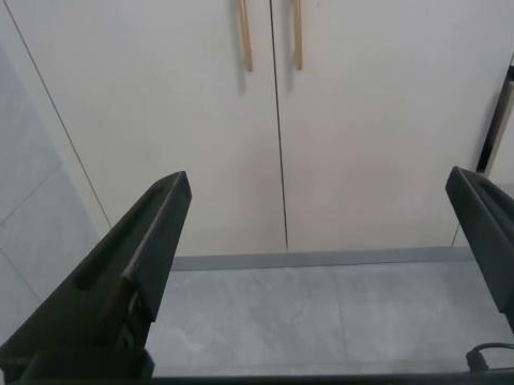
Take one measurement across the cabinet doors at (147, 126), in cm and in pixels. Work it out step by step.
Physical size ≈ 37.1 cm
Opposite edges: (67, 130), (277, 120)
Apparent size = √((277 − 67)² + (130 − 120)²) = 210 px
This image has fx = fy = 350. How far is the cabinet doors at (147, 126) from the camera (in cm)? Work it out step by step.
Depth = focal length × physical size / apparent size = 350 × 37.1 / 210 = 61.8 cm
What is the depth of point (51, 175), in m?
0.624
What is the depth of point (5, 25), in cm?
50.8
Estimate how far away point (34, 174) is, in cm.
58.3
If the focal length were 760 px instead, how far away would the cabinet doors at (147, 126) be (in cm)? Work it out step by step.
Depth = focal length × physical size / apparent size = 760 × 37.1 / 210 = 134.3 cm
